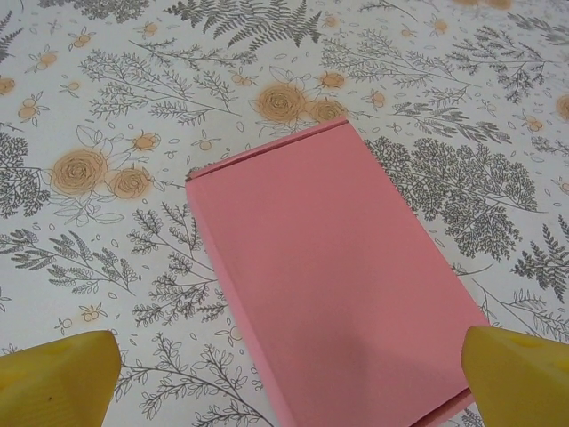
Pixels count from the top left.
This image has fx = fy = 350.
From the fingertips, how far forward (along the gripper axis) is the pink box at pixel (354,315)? 0.10 m.
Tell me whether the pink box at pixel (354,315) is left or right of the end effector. Right.
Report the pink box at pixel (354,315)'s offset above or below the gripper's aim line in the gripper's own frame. Down 0.07 m.
